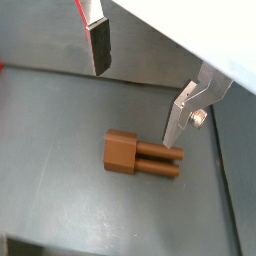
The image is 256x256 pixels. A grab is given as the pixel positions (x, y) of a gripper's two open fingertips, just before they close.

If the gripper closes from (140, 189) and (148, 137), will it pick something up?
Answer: Yes

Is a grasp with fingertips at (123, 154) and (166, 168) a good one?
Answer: No

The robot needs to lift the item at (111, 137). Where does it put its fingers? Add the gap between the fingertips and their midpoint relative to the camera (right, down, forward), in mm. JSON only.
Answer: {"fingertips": [[131, 185], [137, 132]], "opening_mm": 62, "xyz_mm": [14, 30, 218]}

